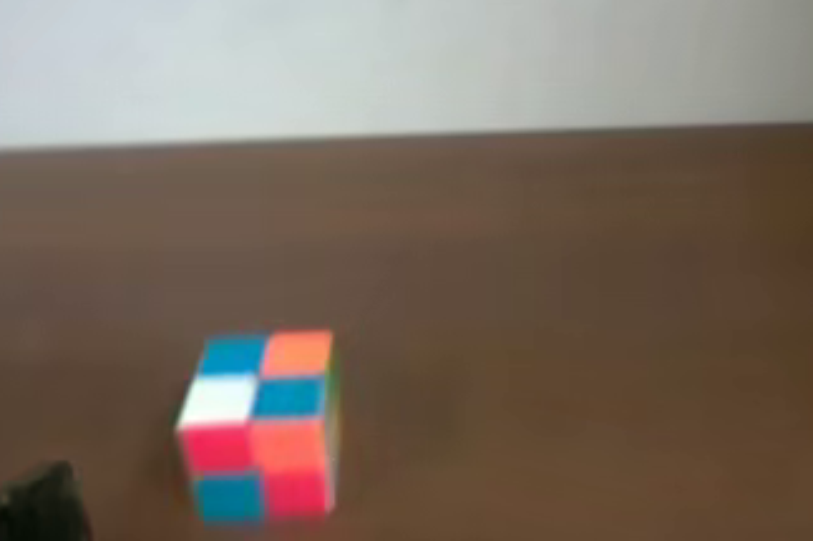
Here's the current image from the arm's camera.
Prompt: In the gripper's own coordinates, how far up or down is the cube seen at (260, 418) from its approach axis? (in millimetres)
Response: Down: 116 mm.

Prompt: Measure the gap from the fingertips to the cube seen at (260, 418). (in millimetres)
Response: Approx. 210 mm.

